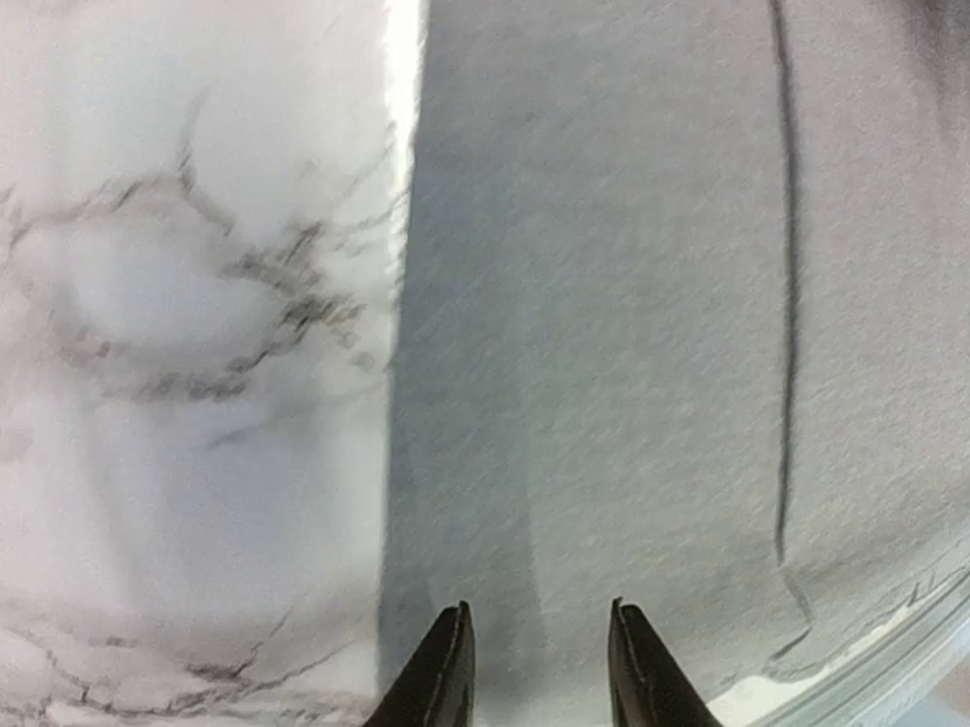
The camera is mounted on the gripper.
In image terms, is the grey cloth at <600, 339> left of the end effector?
No

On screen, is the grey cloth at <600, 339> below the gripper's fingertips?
No

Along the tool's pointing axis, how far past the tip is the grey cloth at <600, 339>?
5 cm

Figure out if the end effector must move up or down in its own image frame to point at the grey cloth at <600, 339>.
Up

